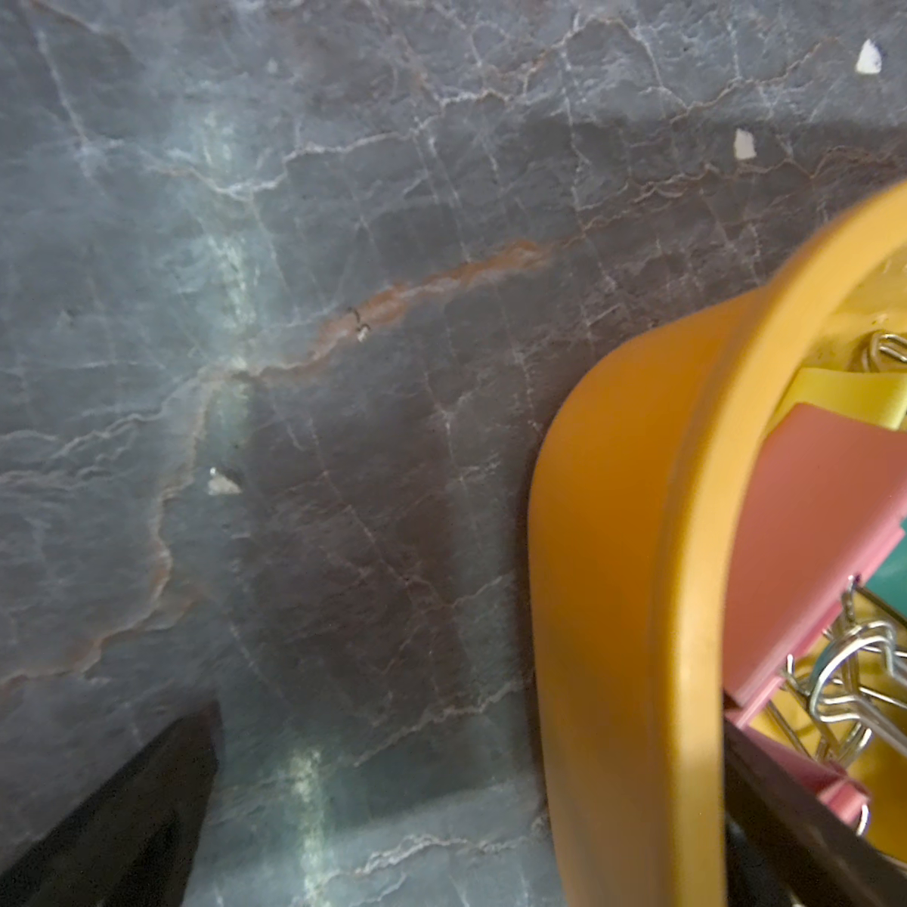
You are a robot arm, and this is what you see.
Operator: Using the camera on my hand, how far up or down is the shallow yellow-orange plastic storage box located at (692, 550) from where I point? Use a full sentence.
Robot: On the wrist cam picture, the shallow yellow-orange plastic storage box located at (692, 550) is away from where the fingers aim, vertically, by 5.6 centimetres up.
Operator: Side offset from my fingertips to the shallow yellow-orange plastic storage box located at (692, 550)? Use a full sentence.
Robot: With respect to the gripper tips, the lateral displacement of the shallow yellow-orange plastic storage box located at (692, 550) is 2.5 centimetres right.
Operator: What's the range from the camera to the shallow yellow-orange plastic storage box located at (692, 550)? Use a full sentence.
Robot: The z-distance from the camera to the shallow yellow-orange plastic storage box located at (692, 550) is 5.2 centimetres.
